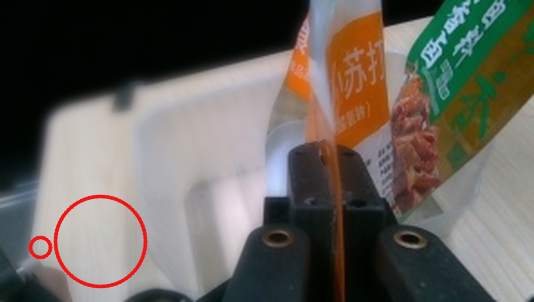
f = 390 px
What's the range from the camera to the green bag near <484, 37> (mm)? 226
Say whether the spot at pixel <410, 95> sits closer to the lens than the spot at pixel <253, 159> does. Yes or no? yes
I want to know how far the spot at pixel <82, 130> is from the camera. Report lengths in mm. 437
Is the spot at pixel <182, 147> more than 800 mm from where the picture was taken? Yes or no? no
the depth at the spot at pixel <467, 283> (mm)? 58
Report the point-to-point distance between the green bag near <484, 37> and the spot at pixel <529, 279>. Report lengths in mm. 184
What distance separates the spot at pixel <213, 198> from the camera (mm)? 360
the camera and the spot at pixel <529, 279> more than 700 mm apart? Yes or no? no
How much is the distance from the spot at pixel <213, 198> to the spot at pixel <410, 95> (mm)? 191
